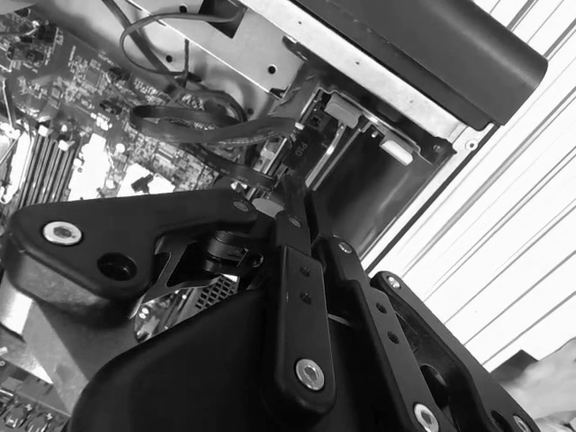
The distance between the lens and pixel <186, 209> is 0.10 meters.
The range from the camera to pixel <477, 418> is 0.08 meters.
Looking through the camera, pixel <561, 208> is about 0.32 meters away.
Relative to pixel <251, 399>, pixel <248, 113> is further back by 0.25 meters.
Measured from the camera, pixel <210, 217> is 0.10 meters away.
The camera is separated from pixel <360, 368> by 0.08 meters.
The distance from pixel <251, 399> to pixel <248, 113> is 0.28 meters.
